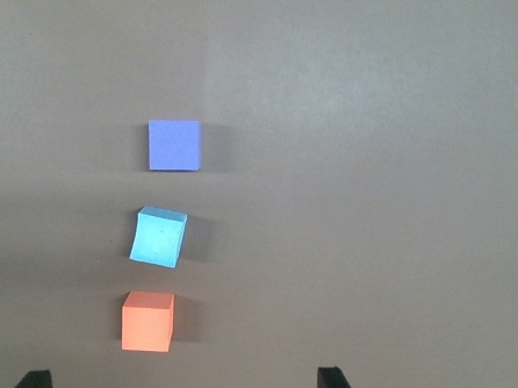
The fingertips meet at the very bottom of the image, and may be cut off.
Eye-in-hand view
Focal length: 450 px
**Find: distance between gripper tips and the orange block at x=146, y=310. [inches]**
17.1

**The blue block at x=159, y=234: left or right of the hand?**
left

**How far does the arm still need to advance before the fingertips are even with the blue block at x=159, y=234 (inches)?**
15.8

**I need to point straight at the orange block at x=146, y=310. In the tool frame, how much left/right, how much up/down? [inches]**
left by 2.9, down by 4.5

